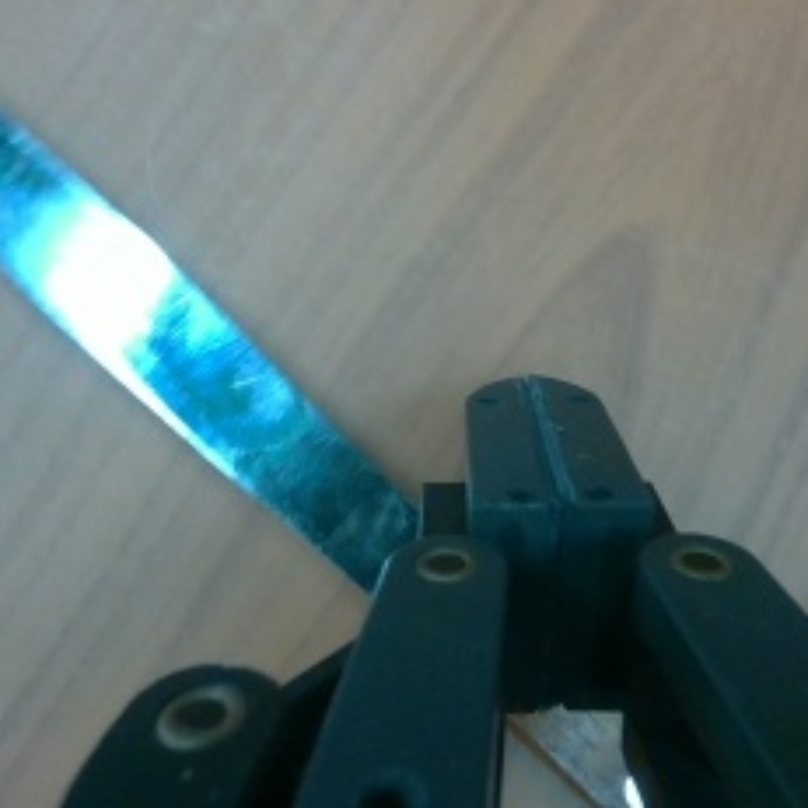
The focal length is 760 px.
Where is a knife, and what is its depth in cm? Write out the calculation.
Position in the image: (138, 327)
Endpoints: (73, 339), (159, 247)
Apparent size = √((159 − 73)² + (339 − 247)²) = 126 px
Physical size ≈ 1.8 cm
Depth = focal length × physical size ÷ apparent size = 760 × 1.8 ÷ 126 = 10.9 cm
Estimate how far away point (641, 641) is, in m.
0.075
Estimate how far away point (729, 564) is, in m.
0.070
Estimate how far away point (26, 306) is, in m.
0.108
